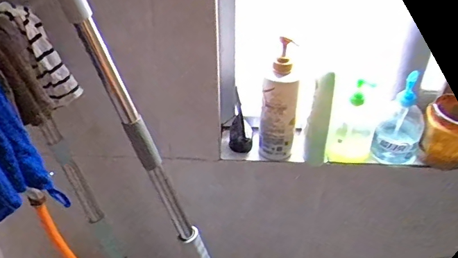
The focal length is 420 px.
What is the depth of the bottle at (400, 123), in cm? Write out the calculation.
Opposite edges: (417, 70), (388, 163)
Physical span ≈ 17.9 cm
Apparent span = √((417 - 388)² + (163 - 70)²) = 97 px
Distance from the camera = focal length × physical span / apparent span = 420 × 17.9 / 97 = 77.5 cm
